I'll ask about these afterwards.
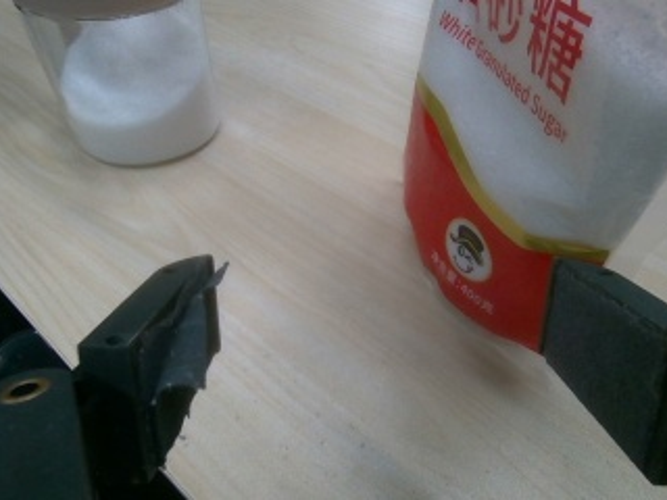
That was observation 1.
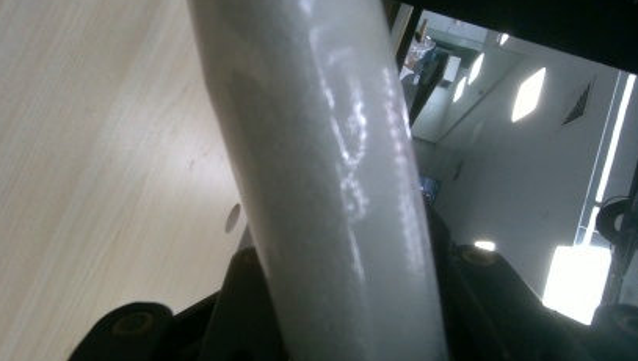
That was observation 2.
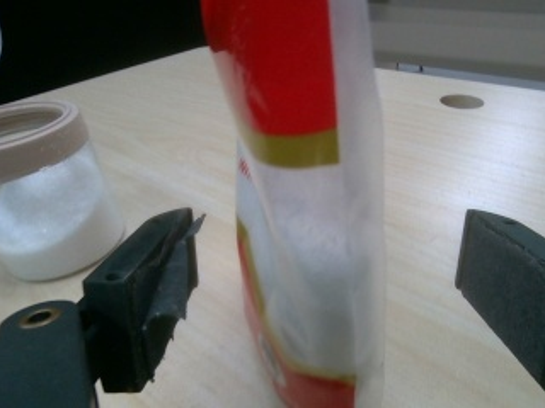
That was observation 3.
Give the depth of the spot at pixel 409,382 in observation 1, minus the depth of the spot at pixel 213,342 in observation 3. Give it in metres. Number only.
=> -0.035
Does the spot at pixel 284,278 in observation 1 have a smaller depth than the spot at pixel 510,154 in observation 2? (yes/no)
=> yes
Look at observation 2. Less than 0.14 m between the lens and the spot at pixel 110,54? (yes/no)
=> no
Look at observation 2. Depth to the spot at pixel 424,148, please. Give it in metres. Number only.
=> 3.673
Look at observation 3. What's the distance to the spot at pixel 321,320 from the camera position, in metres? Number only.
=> 0.098
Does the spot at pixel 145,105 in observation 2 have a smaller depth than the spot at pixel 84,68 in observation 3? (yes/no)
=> yes
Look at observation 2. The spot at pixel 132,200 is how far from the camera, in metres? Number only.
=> 0.278
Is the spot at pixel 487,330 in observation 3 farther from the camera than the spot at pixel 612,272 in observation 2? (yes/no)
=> no
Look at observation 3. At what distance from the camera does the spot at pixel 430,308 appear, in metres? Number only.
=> 0.197
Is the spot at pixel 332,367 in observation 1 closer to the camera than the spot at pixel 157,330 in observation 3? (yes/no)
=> no
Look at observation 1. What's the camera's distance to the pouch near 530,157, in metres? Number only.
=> 0.120
